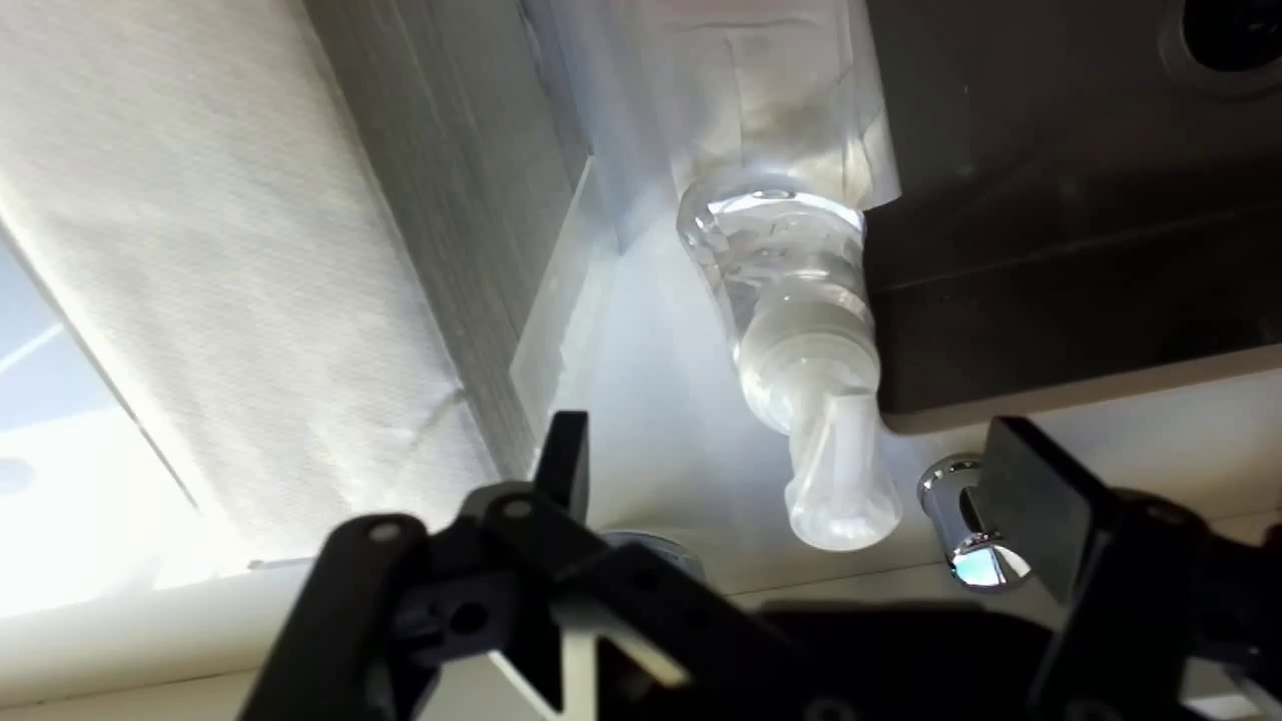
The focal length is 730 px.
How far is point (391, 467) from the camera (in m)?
0.171
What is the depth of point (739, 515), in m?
0.416
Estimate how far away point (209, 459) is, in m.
0.174
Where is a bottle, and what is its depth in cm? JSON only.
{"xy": [772, 236], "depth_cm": 28.6}
